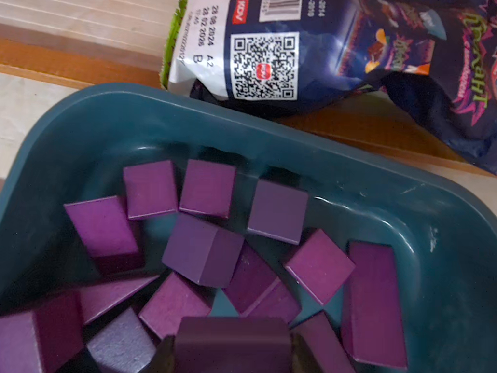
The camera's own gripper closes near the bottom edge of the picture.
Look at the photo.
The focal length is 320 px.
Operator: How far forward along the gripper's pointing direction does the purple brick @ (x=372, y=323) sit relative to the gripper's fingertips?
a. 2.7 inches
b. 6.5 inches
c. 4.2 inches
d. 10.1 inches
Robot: a
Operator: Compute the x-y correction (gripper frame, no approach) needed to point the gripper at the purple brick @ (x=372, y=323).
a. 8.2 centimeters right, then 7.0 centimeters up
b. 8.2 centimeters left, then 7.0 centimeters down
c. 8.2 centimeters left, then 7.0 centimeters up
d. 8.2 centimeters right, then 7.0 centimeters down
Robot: d
